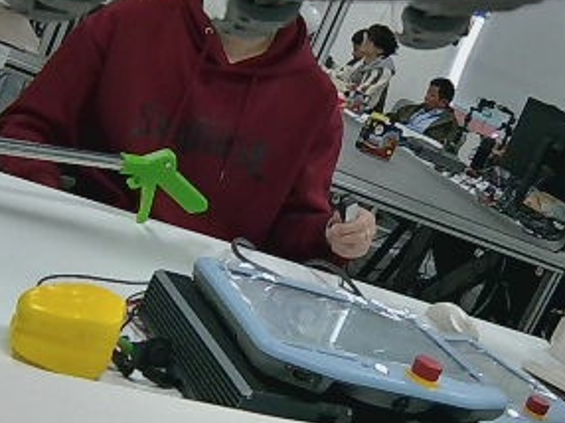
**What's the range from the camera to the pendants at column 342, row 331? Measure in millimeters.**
~914 mm

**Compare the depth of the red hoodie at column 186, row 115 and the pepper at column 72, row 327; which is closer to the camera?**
the pepper

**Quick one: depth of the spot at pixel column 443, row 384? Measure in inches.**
~34.3 in

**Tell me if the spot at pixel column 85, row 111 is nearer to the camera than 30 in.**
no

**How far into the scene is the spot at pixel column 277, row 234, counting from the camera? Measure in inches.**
~57.9 in

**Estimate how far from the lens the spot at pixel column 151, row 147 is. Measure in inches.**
~54.0 in

